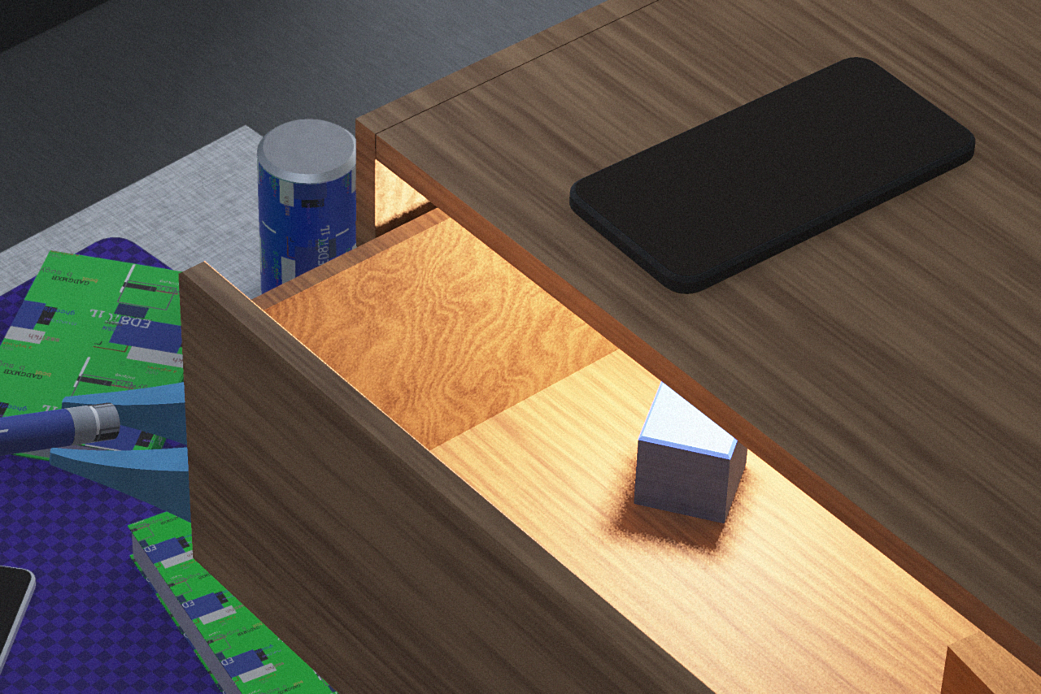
Calculate the distance from the surface at (x=101, y=321) to the phone at (x=770, y=174). No need to be exact. Don't use digits.
Answer: One hundred one centimetres.
Estimate the distance from the camera to the can at (x=304, y=198). No need to be exact. Don't use digits.
Answer: Two hundred nineteen centimetres.
Tell me how much more distant the surface at (x=469, y=58) is than the surface at (x=618, y=27). No need to be exact. Don't use digits.
Answer: Two hundred twenty centimetres.
I'm trying to tell which is farther from the camera, the surface at (x=535, y=210) or the surface at (x=101, y=321).
Answer: The surface at (x=101, y=321).
What's nearer the camera in this picture, the surface at (x=338, y=238) or the phone at (x=770, y=174)?
Answer: The phone at (x=770, y=174).
Along the viewing direction, how far away is the block at (x=686, y=461)? No need to be exact. Don't use digits.
Answer: One hundred thirty-eight centimetres.
